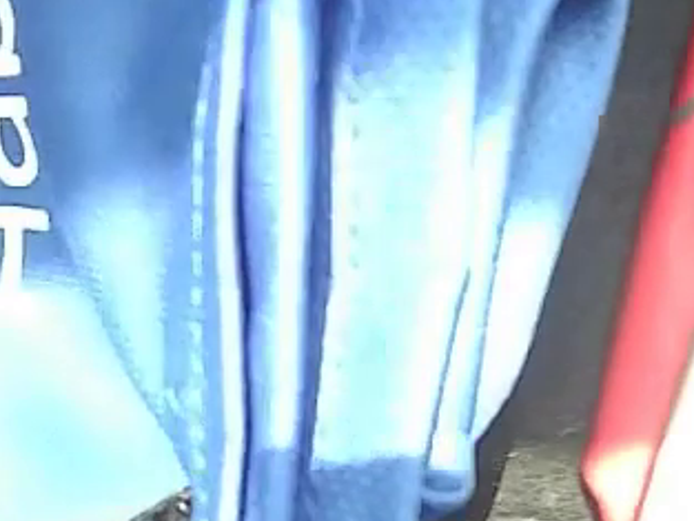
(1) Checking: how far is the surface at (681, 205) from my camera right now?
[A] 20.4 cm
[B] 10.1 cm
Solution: A
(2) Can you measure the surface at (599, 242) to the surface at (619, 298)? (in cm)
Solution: 1.3 cm.
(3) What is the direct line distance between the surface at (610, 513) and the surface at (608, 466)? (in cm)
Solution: 1.1 cm.
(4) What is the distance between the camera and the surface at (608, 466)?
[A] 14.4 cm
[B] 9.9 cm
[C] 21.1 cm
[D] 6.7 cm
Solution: C
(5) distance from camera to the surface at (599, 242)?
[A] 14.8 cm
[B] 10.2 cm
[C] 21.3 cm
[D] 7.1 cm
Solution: C
